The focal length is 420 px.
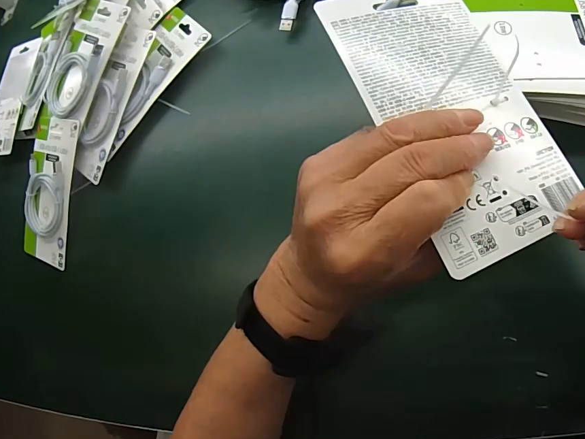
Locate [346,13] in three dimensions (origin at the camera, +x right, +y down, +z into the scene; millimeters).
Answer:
(25, -123, 228)

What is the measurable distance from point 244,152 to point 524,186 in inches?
10.63

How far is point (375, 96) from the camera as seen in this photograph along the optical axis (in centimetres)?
21.6

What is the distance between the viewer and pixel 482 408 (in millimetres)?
297

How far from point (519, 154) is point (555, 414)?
0.23 meters

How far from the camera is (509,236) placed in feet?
0.64

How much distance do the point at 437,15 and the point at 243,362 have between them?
26.2cm

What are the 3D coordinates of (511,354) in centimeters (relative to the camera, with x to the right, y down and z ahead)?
(17.9, 10.8, 30.0)

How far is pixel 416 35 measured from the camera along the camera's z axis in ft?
0.75

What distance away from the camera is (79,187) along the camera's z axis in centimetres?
46.0

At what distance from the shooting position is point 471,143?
0.652 ft

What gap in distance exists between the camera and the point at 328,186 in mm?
199

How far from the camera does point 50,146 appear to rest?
0.46 m

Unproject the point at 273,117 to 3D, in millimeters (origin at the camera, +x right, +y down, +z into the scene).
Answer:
(-21, -101, 409)

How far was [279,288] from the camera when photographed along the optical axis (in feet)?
0.85
